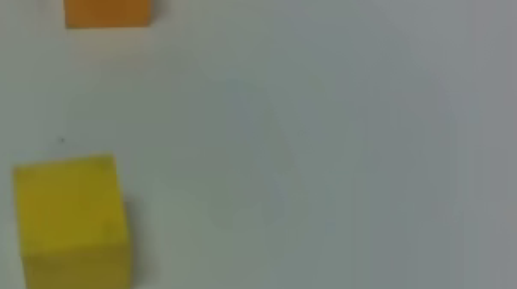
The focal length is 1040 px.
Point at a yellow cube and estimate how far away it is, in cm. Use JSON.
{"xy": [72, 221], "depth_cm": 38.3}
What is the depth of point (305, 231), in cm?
43.2
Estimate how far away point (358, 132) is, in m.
0.47
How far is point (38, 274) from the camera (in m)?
0.39
